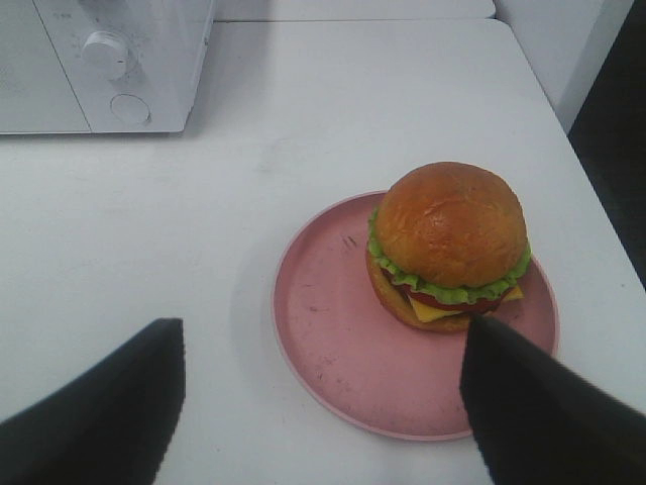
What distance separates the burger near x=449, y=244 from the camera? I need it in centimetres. The burger near x=449, y=244 sits about 32.4 cm away.
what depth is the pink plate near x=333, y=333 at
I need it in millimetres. Its depth is about 386 mm.
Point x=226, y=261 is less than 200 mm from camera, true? no
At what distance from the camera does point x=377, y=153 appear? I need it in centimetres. 51.8 cm.
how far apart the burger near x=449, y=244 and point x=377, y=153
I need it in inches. I'd say 8.4 in.
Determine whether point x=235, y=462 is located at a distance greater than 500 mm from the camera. no
